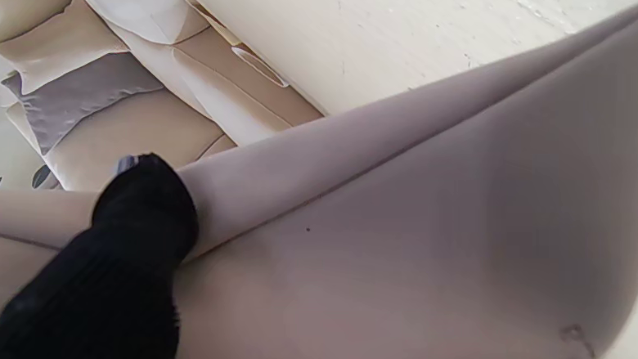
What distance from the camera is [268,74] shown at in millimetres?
620

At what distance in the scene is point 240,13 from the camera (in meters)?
0.599

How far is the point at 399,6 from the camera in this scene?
306 millimetres

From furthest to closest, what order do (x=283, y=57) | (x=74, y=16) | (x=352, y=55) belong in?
(x=74, y=16) → (x=283, y=57) → (x=352, y=55)

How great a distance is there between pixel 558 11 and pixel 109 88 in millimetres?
608

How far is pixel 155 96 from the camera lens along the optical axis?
0.630 metres

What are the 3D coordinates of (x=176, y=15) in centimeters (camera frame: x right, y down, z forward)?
(-22.9, -26.1, 71.9)

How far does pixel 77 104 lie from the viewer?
63.8cm

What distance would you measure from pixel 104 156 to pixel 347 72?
13.46 inches

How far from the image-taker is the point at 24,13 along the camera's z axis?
0.810 metres

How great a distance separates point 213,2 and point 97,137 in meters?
0.256

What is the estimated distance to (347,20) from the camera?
0.381m

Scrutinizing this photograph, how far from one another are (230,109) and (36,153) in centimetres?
30.2

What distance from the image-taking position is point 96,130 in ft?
1.974

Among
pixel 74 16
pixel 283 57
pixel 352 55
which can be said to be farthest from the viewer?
pixel 74 16

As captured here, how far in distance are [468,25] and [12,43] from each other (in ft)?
2.757

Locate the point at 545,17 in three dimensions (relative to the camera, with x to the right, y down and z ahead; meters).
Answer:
(0.100, -0.071, 0.216)

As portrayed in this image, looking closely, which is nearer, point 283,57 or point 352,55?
point 352,55

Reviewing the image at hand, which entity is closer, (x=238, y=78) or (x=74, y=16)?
(x=238, y=78)

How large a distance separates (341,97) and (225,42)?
0.269 m

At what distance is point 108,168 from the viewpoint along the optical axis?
21.95 inches

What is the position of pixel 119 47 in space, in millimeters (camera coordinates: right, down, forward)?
(-324, -213, 717)

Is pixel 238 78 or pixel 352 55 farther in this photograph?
pixel 238 78
